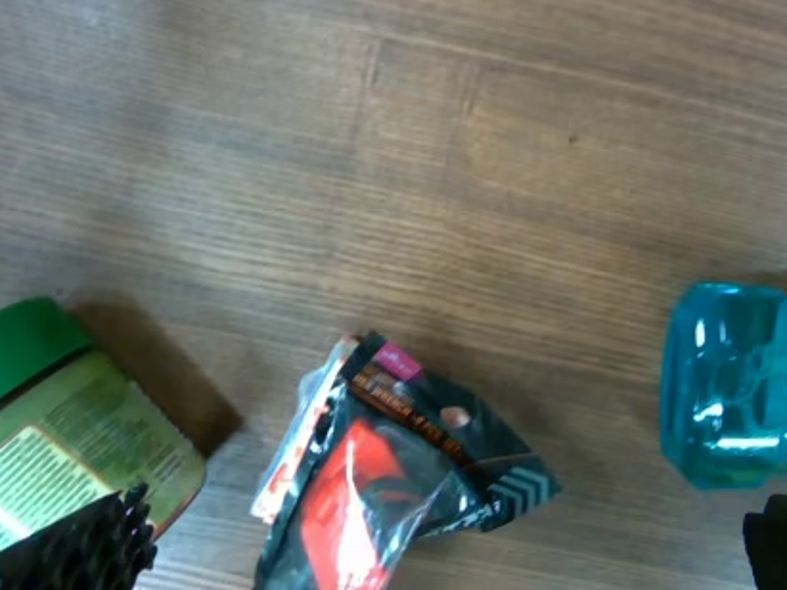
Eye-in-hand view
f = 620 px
| the green-lidded jar distance to camera | 17.7cm |
| lateral move to align with the green-lidded jar | 12.4cm to the left |
